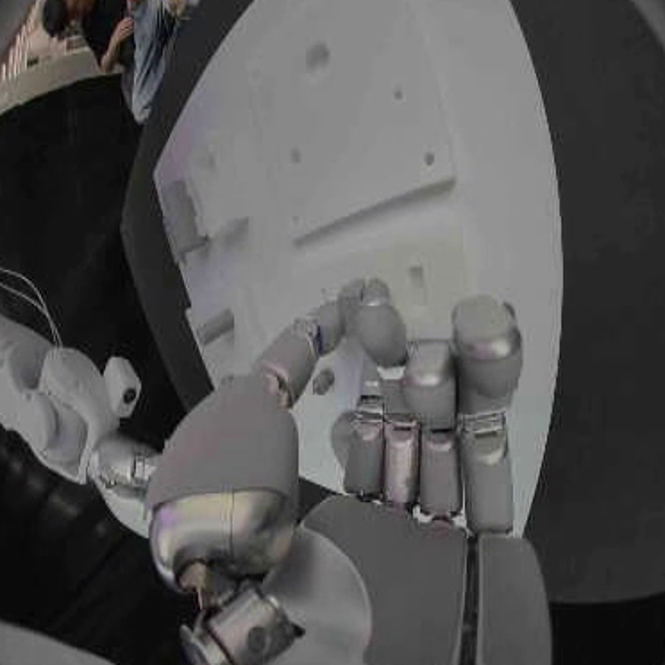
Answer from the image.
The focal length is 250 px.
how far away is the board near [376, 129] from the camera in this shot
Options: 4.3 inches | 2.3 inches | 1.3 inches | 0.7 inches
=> 4.3 inches
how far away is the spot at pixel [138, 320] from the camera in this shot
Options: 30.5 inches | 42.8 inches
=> 30.5 inches
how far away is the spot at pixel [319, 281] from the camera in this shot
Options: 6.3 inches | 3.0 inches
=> 6.3 inches
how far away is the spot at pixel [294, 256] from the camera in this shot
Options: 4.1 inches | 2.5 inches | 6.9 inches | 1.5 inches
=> 6.9 inches
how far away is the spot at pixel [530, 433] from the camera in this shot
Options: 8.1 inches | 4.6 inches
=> 4.6 inches
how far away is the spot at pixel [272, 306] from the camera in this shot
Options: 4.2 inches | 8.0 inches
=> 8.0 inches
